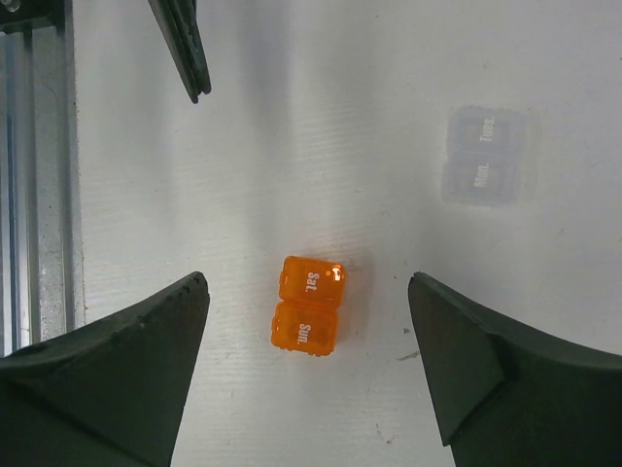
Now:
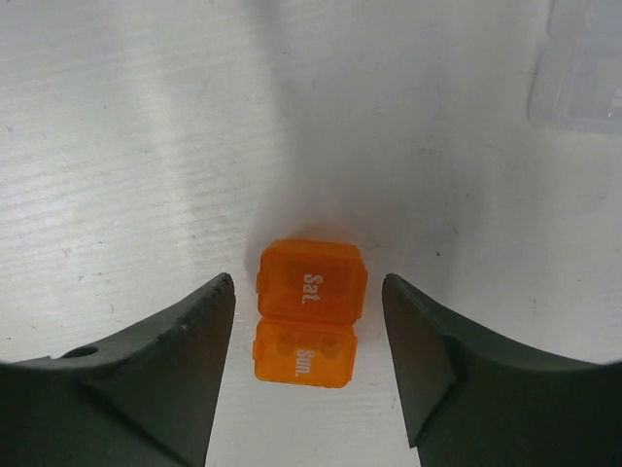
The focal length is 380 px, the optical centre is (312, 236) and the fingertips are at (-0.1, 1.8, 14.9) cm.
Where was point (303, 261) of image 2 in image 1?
[308, 264]
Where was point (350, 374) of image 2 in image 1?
[333, 345]
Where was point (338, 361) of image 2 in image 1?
[326, 335]
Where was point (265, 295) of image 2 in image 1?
[284, 285]
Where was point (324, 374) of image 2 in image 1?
[316, 343]
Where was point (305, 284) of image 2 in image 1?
[308, 279]
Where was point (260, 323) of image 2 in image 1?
[279, 305]
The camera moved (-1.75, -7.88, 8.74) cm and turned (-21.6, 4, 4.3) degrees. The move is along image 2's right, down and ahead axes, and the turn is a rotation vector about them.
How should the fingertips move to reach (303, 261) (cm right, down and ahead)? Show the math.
In image 1: (308, 264)
Lens distortion: small
Corrected for the turn = (308, 264) rotated by (21.6, -4, -4.3) degrees = (277, 118)
Parallax in y = 118 − 261 = -143 px
Pixels from centre = 118 − 236 = -118 px
Depth = (focal length × move down − pixels from centre × move ahead) / parallax = (380 × (-7.88) − (-118) × 8.74) / (-143) = (-2994.4 − (-1031.32)) / (-143) = -1963.08 / (-143) = 13.7 cm
Right of the camera = (x − centre x) × depth / focal length = (303 − 312) × 13.7 / 380 = -0.3 cm
Down from the camera = (y − centre y) × depth / focal length = (261 − 236) × 13.7 / 380 = 0.9 cm
Offset = (right, down, depth) − fingertips = (-0.3, 0.9, 13.7) − (-0.1, 1.8, 14.9) = (-0.2, -0.9, -1.2) cm
Is that point where the fingertips would close? maybe
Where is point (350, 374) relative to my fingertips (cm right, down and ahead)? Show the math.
In image 1: (333, 345)
Lens distortion: small
Corrected for the turn = (333, 345) rotated by (21.6, -4, -4.3) degrees = (308, 198)
Parallax in y = 198 − 374 = -176 px
Pixels from centre = 198 − 236 = -38 px
Depth = (focal length × move down − pixels from centre × move ahead) / parallax = (380 × (-7.88) − (-38) × 8.74) / (-176) = (-2994.4 − (-332.12)) / (-176) = -2662.28 / (-176) = 15.1 cm
Right of the camera = (x − centre x) × depth / focal length = (350 − 312) × 15.1 / 380 = 1.5 cm
Down from the camera = (y − centre y) × depth / focal length = (374 − 236) × 15.1 / 380 = 5.5 cm
Offset = (right, down, depth) − fingertips = (1.5, 5.5, 15.1) − (-0.1, 1.8, 14.9) = (1.6, 3.7, 0.2) cm
Is that point where the fingertips would close? no
